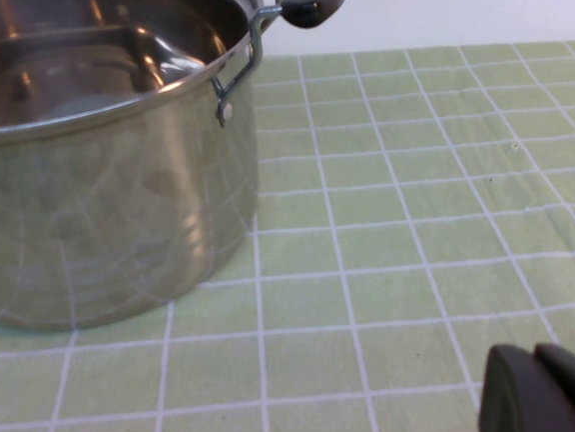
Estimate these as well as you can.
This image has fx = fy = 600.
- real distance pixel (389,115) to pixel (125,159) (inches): 10.8
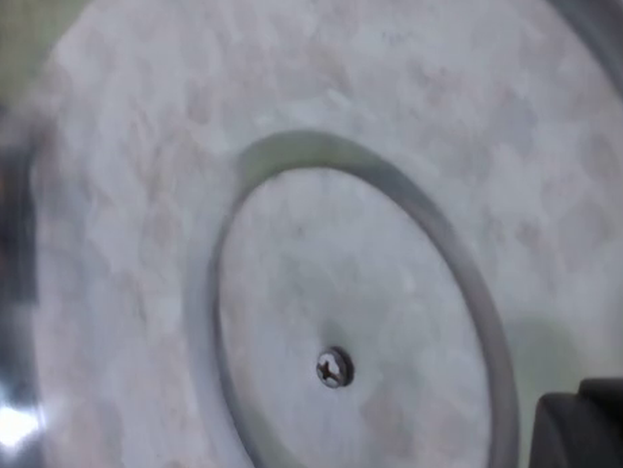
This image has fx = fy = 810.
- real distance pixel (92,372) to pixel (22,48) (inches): 3.9
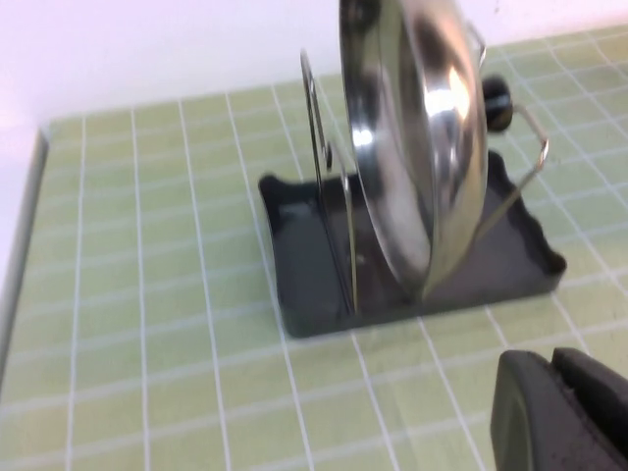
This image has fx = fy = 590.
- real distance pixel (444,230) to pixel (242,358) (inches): 6.9
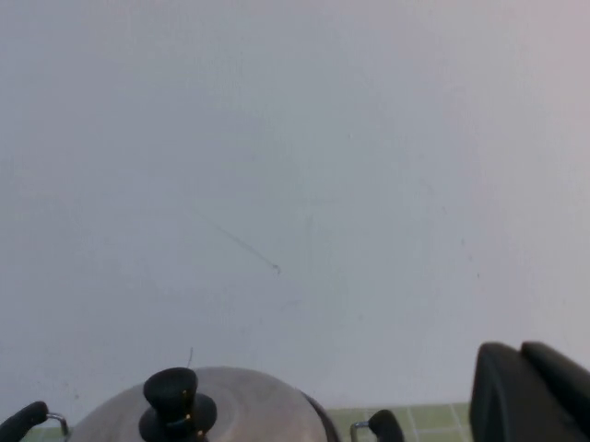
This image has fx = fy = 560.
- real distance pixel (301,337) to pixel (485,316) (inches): 8.0
